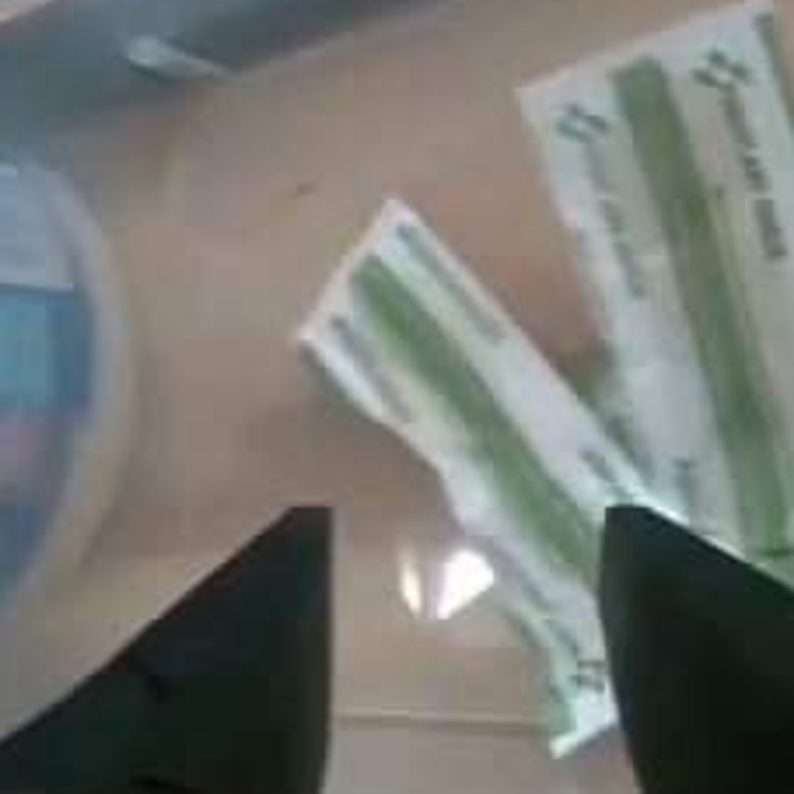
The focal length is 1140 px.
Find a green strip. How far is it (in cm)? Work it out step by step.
Pixel: (722, 323)
Endpoints: (646, 59), (775, 554)
Size in the image = √((775 − 646)² + (554 − 59)²) = 512 px
Actual size ≈ 6.8 cm
Distance = focal length × actual size ÷ size in the image = 1140 × 6.8 ÷ 512 = 15.1 cm
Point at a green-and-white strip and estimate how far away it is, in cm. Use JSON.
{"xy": [410, 337], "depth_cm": 18.4}
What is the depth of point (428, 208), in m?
0.19
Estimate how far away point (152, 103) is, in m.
0.23
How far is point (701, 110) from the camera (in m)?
0.15
